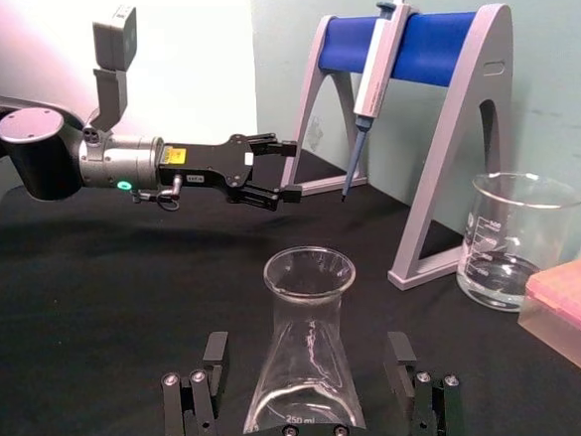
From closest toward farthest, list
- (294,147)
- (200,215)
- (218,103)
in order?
(294,147), (200,215), (218,103)

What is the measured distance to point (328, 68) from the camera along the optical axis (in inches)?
21.83

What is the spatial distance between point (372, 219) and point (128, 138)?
1.125ft

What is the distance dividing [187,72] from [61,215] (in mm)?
584

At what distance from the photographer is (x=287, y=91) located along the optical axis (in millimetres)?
932

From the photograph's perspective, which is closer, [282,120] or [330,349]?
[330,349]

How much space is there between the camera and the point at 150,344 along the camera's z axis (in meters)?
0.346

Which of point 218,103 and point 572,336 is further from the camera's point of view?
point 218,103

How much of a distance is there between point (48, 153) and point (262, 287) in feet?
0.817

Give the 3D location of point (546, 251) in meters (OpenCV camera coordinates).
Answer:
(0.233, 0.031, 0.353)

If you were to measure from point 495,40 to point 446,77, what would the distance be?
0.167ft

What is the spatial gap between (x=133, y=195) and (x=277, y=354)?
0.305 meters

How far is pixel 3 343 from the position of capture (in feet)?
1.139

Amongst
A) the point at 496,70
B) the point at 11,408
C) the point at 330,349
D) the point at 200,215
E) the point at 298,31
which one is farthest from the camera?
the point at 298,31

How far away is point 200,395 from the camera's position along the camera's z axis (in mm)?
130

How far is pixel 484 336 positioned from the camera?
1.158ft

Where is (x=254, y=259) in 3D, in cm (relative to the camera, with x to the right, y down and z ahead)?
(-4.3, 5.0, 47.3)

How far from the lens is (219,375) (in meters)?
0.144

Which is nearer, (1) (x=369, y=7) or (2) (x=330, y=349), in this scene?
(2) (x=330, y=349)

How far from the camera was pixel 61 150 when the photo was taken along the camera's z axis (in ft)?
1.235

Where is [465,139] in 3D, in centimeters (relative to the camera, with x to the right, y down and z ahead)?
(22.1, -9.9, 49.2)

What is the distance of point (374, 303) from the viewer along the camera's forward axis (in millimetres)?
398

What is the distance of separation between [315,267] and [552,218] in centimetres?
25.1
